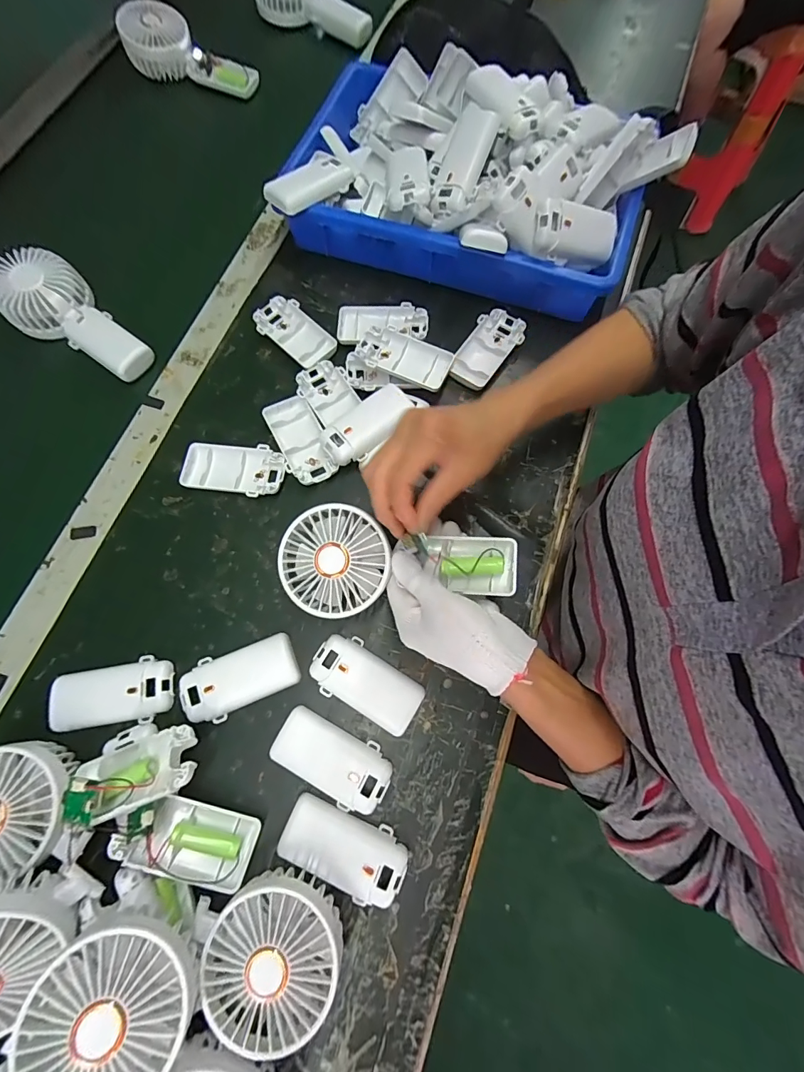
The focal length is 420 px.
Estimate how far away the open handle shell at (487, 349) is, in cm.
43.9
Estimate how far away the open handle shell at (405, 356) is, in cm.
42.3
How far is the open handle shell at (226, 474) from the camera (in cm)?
39.9
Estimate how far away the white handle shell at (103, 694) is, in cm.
34.5
